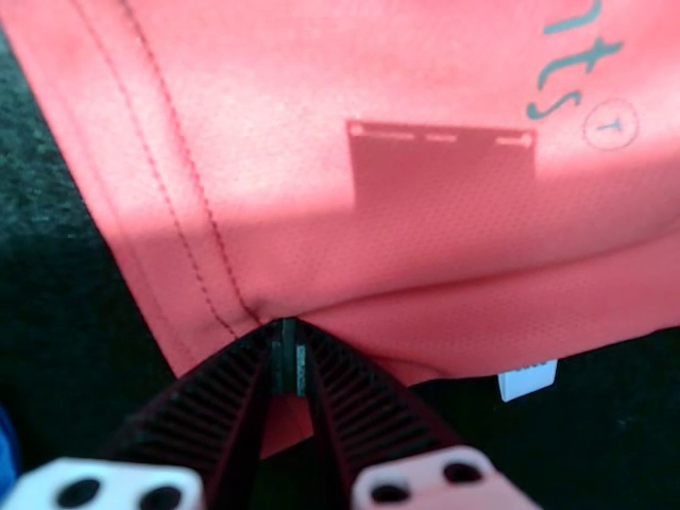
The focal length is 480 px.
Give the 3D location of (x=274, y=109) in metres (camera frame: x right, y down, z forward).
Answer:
(-0.011, -0.029, 0.101)

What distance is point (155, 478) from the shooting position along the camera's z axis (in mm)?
67

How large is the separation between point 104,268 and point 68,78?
42mm

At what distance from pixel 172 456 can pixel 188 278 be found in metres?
0.045

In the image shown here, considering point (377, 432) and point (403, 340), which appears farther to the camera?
point (403, 340)

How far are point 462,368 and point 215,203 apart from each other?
0.081 m

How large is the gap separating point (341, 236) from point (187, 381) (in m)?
0.045

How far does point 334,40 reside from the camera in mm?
96

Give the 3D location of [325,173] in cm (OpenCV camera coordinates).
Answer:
(-0.1, -1.6, 10.6)

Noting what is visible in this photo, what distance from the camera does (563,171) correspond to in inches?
4.22

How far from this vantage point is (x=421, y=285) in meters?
0.120

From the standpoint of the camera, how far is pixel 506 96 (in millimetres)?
103

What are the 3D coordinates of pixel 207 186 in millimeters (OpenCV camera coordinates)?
(-26, -13, 105)

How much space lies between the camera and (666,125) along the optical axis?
0.104 meters

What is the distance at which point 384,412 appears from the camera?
0.280 feet

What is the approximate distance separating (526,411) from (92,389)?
0.409 feet

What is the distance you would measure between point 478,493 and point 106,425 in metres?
0.110

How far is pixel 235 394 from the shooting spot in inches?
3.73

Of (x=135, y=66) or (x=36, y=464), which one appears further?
(x=36, y=464)

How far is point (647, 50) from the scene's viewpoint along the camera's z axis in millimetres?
102

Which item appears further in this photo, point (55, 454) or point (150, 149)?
point (55, 454)
